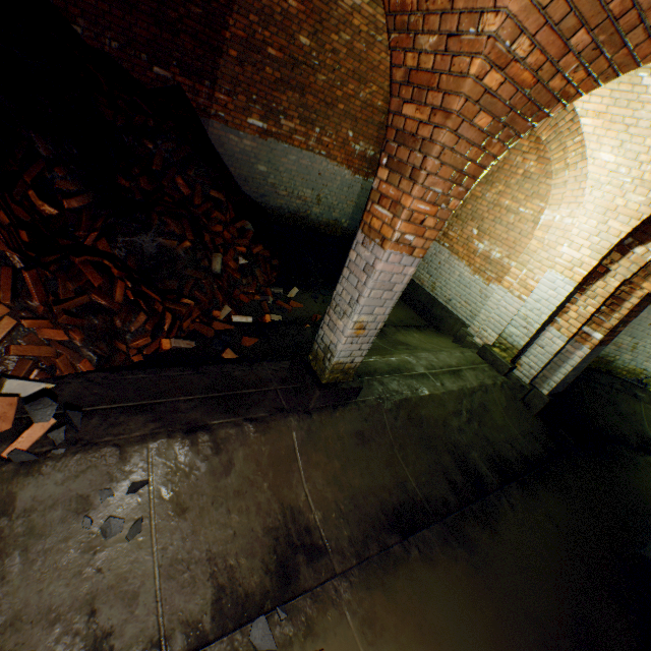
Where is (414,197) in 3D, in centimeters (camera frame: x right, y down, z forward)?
(67, -96, 245)

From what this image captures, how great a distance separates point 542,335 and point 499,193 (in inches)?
117

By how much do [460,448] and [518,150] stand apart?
18.6 ft

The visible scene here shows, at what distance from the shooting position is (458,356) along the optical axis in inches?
228

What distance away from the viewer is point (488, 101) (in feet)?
6.79

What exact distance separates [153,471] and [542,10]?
3.75 meters

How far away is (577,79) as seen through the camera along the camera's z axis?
2.10 meters

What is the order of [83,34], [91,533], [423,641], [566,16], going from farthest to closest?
[83,34], [423,641], [91,533], [566,16]

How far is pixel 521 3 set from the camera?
1.62 meters

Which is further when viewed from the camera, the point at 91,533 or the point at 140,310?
the point at 140,310

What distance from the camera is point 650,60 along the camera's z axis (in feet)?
6.79

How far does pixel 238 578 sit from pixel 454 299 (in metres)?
6.54

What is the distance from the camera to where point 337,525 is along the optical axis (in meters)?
2.89

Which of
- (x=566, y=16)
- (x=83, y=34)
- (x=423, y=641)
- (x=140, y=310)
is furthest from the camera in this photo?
(x=83, y=34)

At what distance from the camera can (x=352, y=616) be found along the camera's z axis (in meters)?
2.50

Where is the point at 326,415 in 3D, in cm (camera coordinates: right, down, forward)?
(1, 96, 349)

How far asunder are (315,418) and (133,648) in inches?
80.1

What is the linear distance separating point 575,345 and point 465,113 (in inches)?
185

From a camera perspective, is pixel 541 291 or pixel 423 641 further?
pixel 541 291

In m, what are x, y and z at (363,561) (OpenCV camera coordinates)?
(0.33, 2.07, 2.86)

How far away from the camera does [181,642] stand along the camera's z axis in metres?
1.98

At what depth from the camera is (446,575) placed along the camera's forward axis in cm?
303

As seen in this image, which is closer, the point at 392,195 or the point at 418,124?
the point at 418,124
